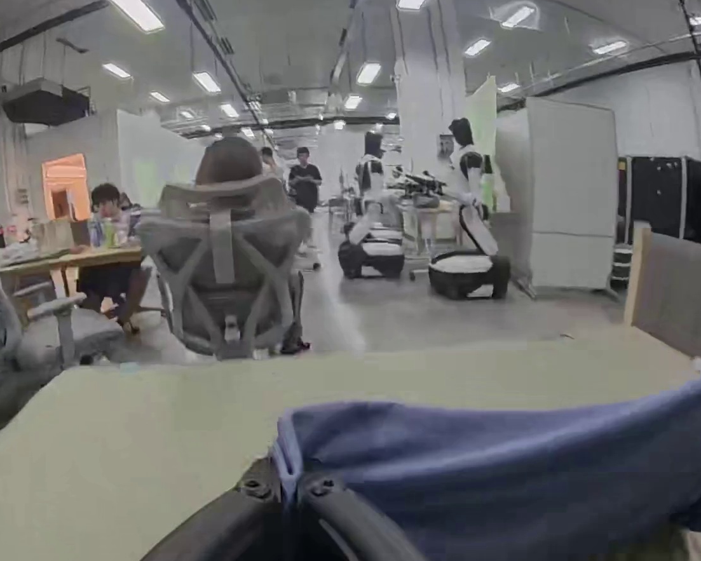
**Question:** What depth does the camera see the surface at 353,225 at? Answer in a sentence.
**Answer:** Relative to the camera, the surface at 353,225 sits at a depth of 3.87 meters.

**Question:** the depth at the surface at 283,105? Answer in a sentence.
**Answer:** From where the picture was taken, the surface at 283,105 is about 7.51 meters away.

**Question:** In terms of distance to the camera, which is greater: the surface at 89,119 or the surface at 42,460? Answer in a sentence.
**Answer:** Comparing the surface at 42,460 and the surface at 89,119, the more distant object is the surface at 89,119.

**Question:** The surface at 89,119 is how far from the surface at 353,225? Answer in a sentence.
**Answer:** The direct distance between the surface at 353,225 and the surface at 89,119 works out to 5.43 meters.

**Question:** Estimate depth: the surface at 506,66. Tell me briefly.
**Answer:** The surface at 506,66 sits 6.29 meters from the camera.

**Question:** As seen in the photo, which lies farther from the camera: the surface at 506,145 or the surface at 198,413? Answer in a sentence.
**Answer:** For the surface at 506,145 versus the surface at 198,413, the deeper object is the surface at 506,145.

